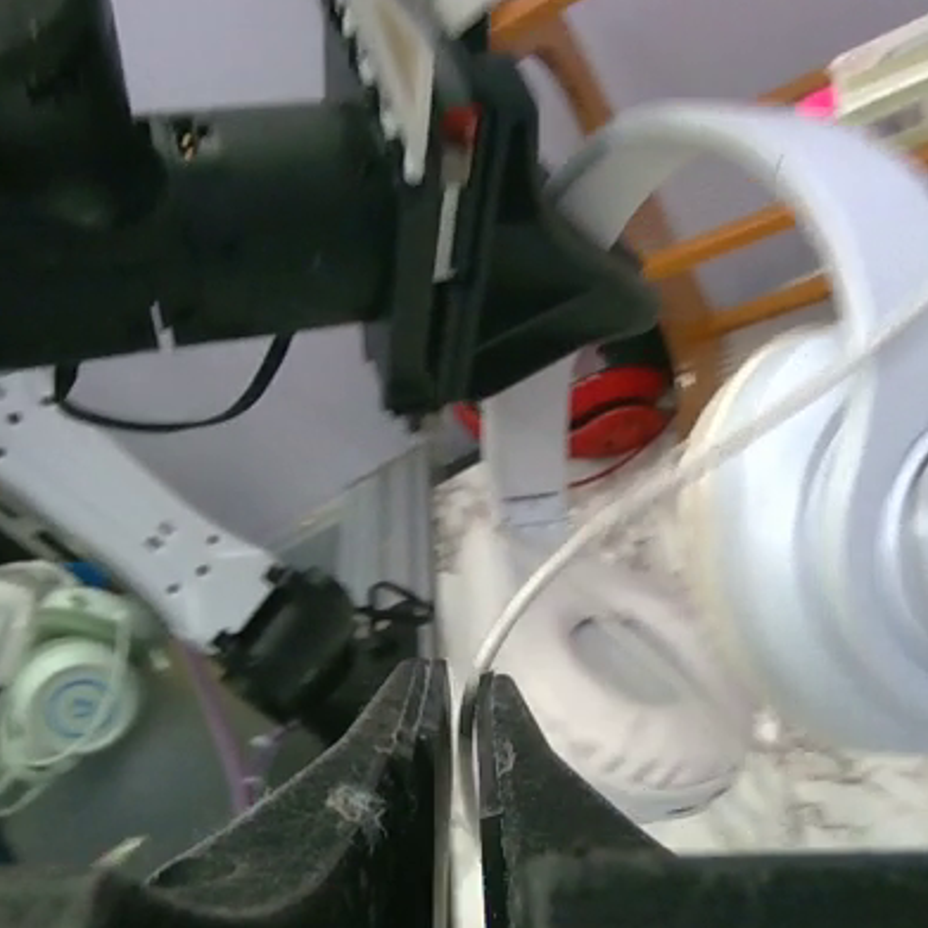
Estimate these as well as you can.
1. If this photo were printed on thin paper and viewed from the front, which side would the white headphones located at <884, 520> be on, left or right?
right
2. Which way should the camera pan to push the wooden rack located at <672, 259> further from the centre of the view, right or left?
left
